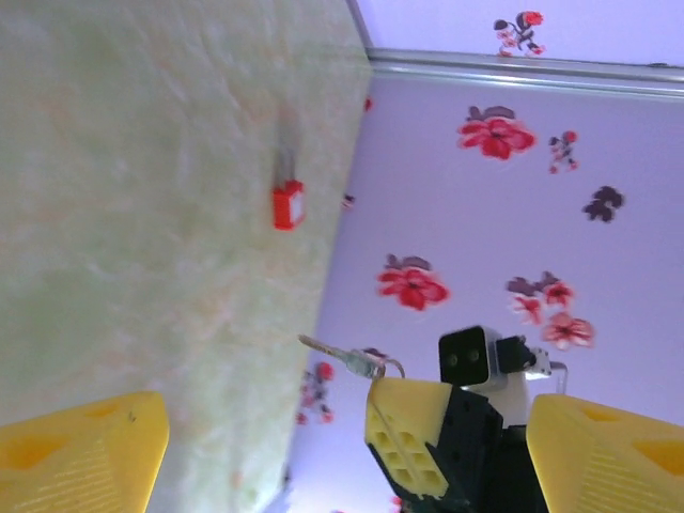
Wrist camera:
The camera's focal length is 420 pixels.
[request] How far sideways must you move the gripper to be aligned with the small red padlock near (286, 203)?
[reply] left: 6.6 cm
[request] How far forward until the jaws are level with the small red padlock near (286, 203)?
[reply] 34.7 cm
